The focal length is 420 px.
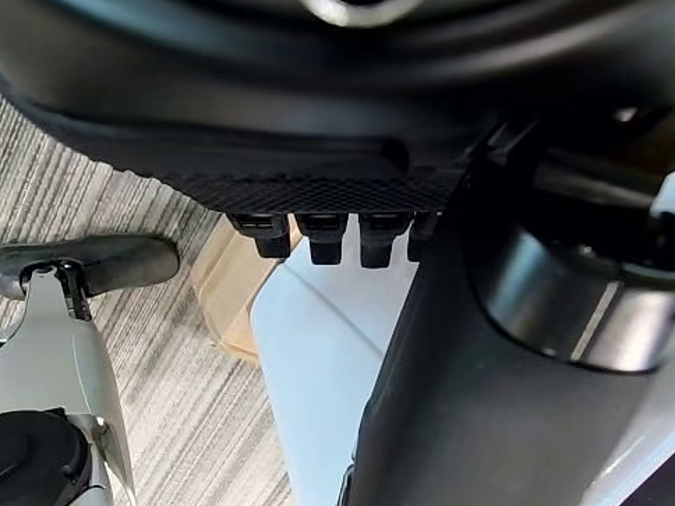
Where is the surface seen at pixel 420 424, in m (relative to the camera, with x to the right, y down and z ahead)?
(0.013, 0.026, 0.062)

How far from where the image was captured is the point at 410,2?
42mm

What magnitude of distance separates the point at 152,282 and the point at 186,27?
20.89 inches

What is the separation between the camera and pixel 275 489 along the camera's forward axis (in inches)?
33.06

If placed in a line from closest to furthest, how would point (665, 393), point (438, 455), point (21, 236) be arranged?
point (438, 455), point (665, 393), point (21, 236)

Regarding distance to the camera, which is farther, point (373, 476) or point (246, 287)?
point (246, 287)

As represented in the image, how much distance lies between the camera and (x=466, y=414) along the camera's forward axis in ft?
0.19

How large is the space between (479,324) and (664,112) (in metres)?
0.03

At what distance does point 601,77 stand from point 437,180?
29 millimetres

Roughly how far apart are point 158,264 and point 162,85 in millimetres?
506

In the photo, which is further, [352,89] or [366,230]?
[366,230]

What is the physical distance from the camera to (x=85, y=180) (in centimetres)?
48.9

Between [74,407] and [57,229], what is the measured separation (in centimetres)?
27.2

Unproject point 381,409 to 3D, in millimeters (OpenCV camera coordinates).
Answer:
(8, 27, 70)

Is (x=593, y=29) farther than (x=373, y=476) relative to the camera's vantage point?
No

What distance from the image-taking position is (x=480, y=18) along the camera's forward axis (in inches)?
1.67

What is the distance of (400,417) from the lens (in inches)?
2.56

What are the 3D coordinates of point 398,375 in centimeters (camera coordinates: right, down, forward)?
(1.0, 2.0, 6.6)

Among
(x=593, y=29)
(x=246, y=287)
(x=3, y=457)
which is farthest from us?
(x=246, y=287)

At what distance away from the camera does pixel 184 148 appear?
0.188ft

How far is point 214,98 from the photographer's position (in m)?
0.05

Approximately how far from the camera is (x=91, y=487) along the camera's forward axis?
25.3 cm

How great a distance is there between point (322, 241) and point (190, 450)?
692mm
